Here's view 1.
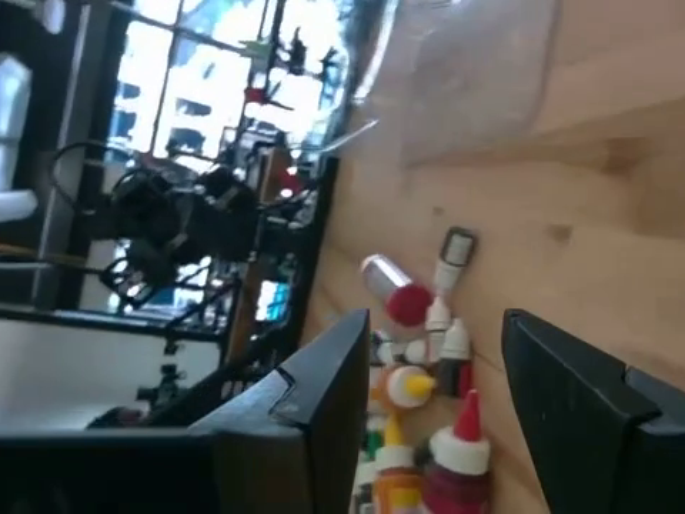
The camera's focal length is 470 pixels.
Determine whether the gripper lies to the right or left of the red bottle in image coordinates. left
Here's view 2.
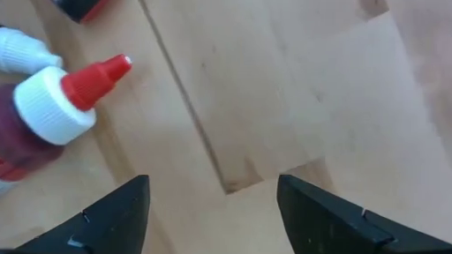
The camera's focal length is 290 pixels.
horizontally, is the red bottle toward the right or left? left
